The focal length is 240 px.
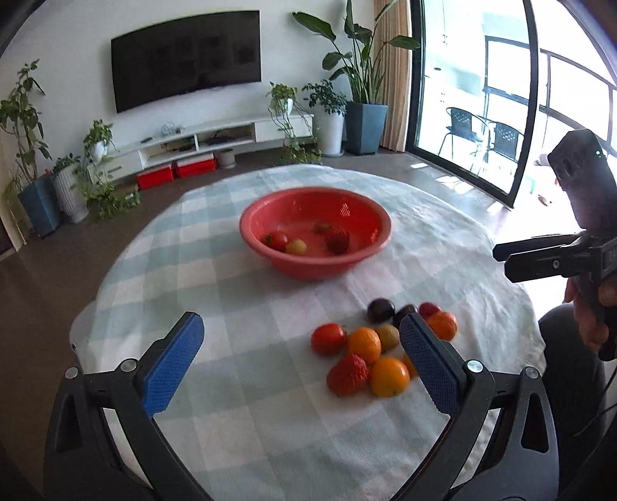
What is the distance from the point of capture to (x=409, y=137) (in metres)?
2.731

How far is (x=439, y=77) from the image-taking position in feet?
6.913

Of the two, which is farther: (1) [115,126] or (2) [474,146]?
(2) [474,146]

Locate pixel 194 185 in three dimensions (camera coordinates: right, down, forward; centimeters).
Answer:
(-86.8, -50.7, 175.8)

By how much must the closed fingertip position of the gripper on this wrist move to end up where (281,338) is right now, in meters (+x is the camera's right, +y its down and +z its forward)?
(-0.021, 0.065, 0.117)

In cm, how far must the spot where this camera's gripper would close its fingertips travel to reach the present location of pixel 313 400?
12.5

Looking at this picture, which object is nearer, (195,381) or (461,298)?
(195,381)

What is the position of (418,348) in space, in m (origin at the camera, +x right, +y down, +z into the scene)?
(0.048, 0.041, 0.083)

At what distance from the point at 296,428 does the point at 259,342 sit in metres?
0.103

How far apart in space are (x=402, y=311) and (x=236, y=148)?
2342 mm

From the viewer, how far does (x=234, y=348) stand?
0.234m

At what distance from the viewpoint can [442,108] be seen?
2277mm

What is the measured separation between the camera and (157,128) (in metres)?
1.654

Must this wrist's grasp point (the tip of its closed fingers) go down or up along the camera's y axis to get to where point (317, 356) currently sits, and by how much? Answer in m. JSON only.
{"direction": "down", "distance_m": 0.078}

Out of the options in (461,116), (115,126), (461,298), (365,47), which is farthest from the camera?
(461,116)

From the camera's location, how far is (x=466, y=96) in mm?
1915

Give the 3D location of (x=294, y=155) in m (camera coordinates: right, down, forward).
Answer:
(-0.067, -0.835, 2.056)

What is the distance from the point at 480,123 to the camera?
6.240 ft

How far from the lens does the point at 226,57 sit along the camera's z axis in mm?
1559

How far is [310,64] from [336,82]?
0.360 meters

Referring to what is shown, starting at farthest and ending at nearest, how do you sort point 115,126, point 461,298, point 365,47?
point 365,47 > point 115,126 > point 461,298

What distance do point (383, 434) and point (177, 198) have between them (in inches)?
71.98

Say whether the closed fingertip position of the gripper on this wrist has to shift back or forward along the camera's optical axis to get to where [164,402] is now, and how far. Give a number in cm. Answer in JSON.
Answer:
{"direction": "back", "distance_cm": 7.1}

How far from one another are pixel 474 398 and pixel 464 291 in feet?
1.008

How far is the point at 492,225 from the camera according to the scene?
4.739 ft

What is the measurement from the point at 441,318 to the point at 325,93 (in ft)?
7.983

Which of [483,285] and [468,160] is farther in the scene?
[468,160]
